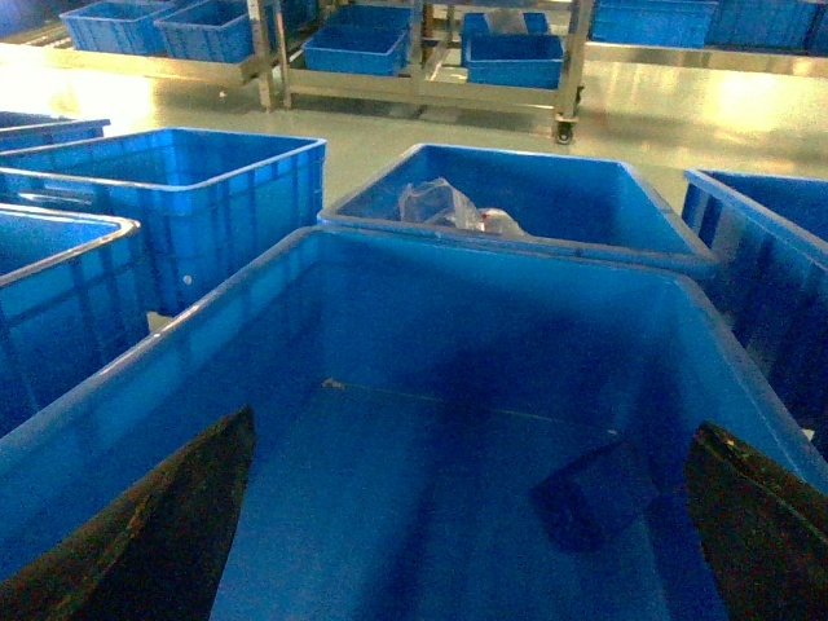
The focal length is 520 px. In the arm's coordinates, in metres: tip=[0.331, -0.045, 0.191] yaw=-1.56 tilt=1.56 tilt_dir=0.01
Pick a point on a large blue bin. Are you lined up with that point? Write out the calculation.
Large blue bin: pixel (73, 268)
Spot straight below the gripper: below the image
Gap right in the image: about -0.263 m
Gap up in the image: about 0.277 m
Image right, in the arm's axes = (cos(yaw), sin(yaw)) = (cos(-1.56), sin(-1.56)) = (0.011, -1.000)
Image up, in the arm's axes = (-sin(yaw), cos(yaw)) = (1.000, 0.011)
Move = gap right * image right + gap up * image up = -0.263 * (0.011, -1.000) + 0.277 * (1.000, 0.011) = (0.274, 0.266) m
Goal = tip + move = (0.331, -0.045) + (0.274, 0.266) = (0.605, 0.221) m
Distance to move = sqrt(0.274^2 + 0.266^2) = 0.382 m
Lined up (within 0.02 m)? 0.382 >= 0.02, so no
